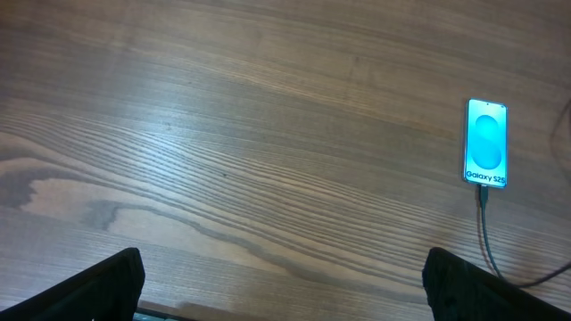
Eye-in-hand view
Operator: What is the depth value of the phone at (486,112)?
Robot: Around 48.6 cm
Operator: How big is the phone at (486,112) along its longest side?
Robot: Around 14.5 cm
